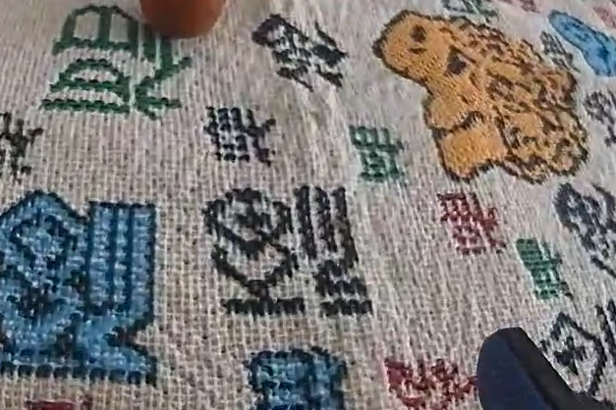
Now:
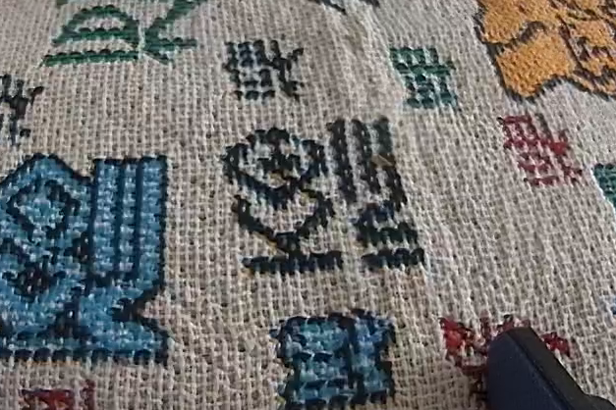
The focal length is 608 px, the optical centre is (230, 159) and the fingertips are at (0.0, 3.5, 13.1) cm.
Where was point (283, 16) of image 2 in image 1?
[258, 87]
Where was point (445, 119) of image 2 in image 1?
[393, 192]
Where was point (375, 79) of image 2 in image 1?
[336, 153]
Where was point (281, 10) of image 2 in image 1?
[256, 82]
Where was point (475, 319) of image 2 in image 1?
[413, 360]
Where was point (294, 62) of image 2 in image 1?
[267, 131]
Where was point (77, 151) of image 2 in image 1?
[74, 192]
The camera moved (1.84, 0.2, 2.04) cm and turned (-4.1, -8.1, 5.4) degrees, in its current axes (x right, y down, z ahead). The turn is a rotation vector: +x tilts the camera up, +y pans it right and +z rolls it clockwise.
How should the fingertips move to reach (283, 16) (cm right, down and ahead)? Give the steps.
Same point in image 1: (258, 87)
Lens distortion: small
With the camera's turn undone = (258, 87) rotated by (4.1, 8.1, -5.4) degrees = (337, 34)
Shift in x = 337 - 283 = 54 px
Pixels from centre = 337 - 230 = 107 px
Depth = (focal length * move right - pixels from centre * move ahead) / shift = (608 * 1.84 - 107 * 2.04) / 54 = (1118.72 - 218.28) / 54 = 900.44 / 54 = 16.7 cm
Right of the camera = (x - centre x) * depth / focal length = (283 - 230) * 16.7 / 608 = 1.5 cm
Down from the camera = (y - centre y) * depth / focal length = (16 - 159) * 16.7 / 608 = -3.9 cm
From the fingertips = (right, down, depth) - fingertips = (1.5, -3.9, 16.7) - (0.0, 3.5, 13.1) = (1.5, -7.4, 3.6) cm
If I closed now, would that point be between the fingertips? no
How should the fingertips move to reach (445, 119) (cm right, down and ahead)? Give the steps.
Same point in image 1: (393, 192)
Lens distortion: too large to triangulate
Depth by eye: about 14.8 cm
Right of the camera: about 5.5 cm
Down from the camera: about -1.0 cm
From the fingertips = (right, down, depth) - fingertips = (5.5, -1.0, 14.8) - (0.0, 3.5, 13.1) = (5.5, -4.5, 1.7) cm
If I closed now, would that point be between the fingertips? no
